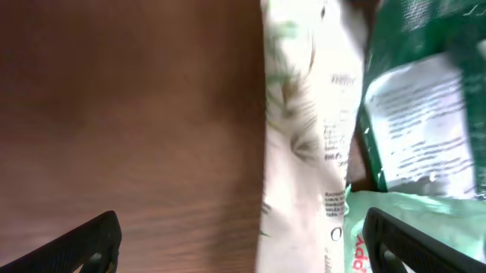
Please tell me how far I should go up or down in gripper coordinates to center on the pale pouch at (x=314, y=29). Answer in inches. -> up by 2.6in
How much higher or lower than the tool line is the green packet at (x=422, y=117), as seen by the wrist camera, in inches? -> up by 0.8in
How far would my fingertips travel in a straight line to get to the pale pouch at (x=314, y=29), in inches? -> ~3.6in
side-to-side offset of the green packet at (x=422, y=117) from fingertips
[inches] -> right by 4.2in
